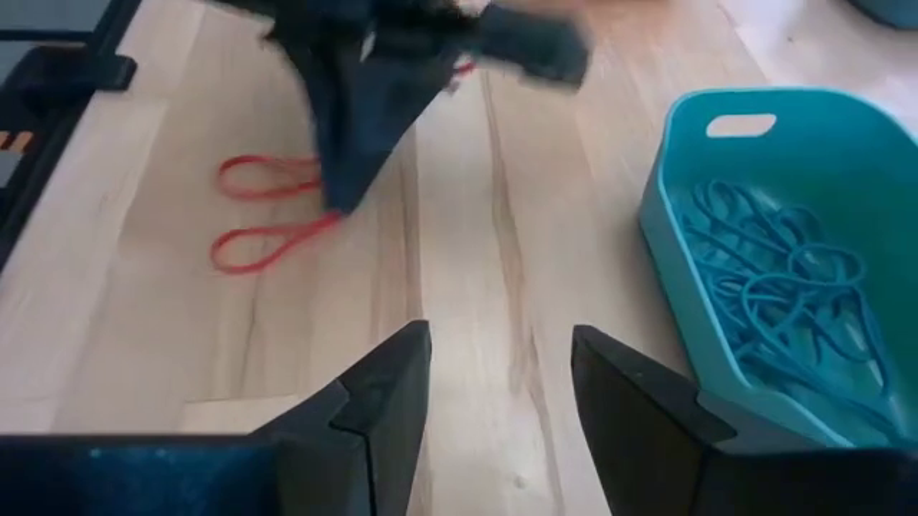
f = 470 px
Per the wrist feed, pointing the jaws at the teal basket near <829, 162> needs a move up.
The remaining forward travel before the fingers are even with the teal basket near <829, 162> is 125 mm.
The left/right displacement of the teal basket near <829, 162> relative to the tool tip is 164 mm to the right.
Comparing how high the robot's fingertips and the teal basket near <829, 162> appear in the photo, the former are lower.
